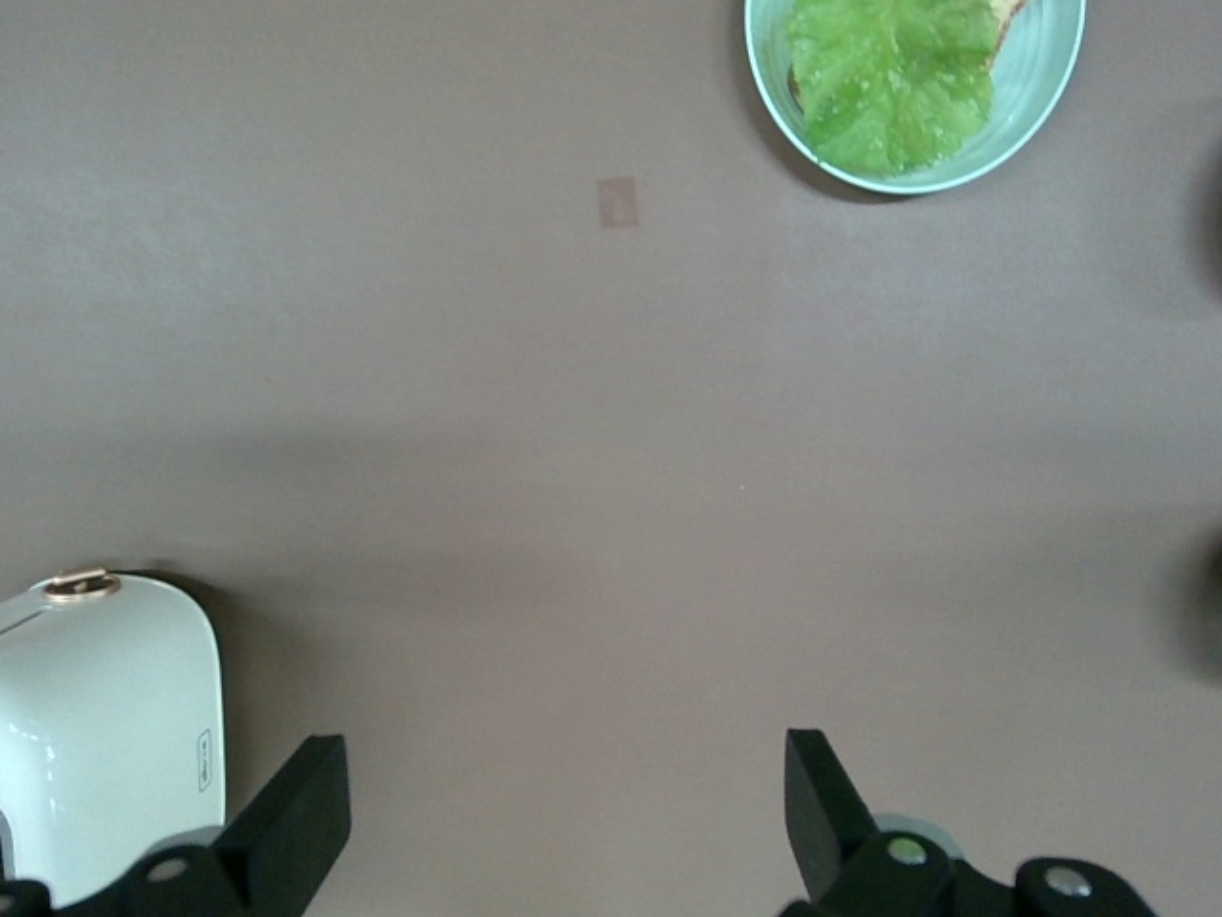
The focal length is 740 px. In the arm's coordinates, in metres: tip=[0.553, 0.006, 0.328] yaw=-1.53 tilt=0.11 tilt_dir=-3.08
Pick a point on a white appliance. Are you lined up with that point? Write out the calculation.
White appliance: at (105, 736)
Spot straight below the gripper: (600, 462)
Offset right in the picture ≈ -0.269 m
Offset up in the picture ≈ -0.122 m
Picture right, in the arm's axes = (cos(yaw), sin(yaw)) = (cos(-1.53), sin(-1.53)) = (0.041, -0.999)
Picture up, in the arm's axes = (-sin(yaw), cos(yaw)) = (0.999, 0.041)
Move = offset right × picture right + offset up × picture up = -0.269 × (0.041, -0.999) + (-0.122) × (0.999, 0.041) = (-0.133, 0.264) m
Target = tip + move = (0.553, 0.006) + (-0.133, 0.264) = (0.420, 0.270) m
Length of the move = √((-0.133)² + 0.264²) = 0.296 m
Lined up (within 0.02 m)? 0.296 ≥ 0.02, so no
